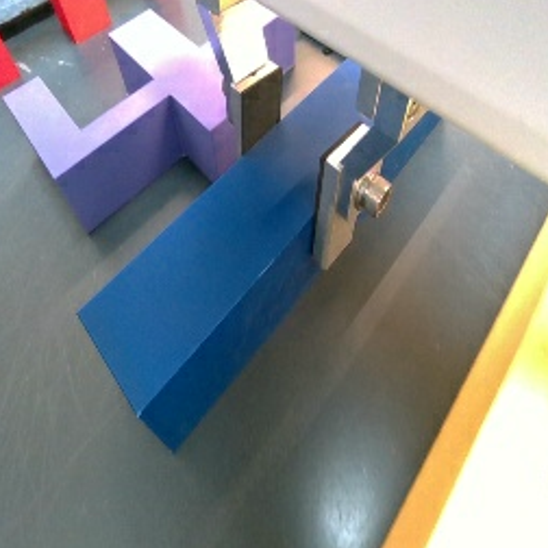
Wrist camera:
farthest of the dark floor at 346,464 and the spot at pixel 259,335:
the spot at pixel 259,335
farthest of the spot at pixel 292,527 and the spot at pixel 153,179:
the spot at pixel 153,179
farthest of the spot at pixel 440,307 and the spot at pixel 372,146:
the spot at pixel 440,307
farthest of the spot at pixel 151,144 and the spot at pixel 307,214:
the spot at pixel 151,144
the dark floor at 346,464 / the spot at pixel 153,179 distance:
147 millimeters
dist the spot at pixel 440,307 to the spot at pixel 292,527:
92 millimeters
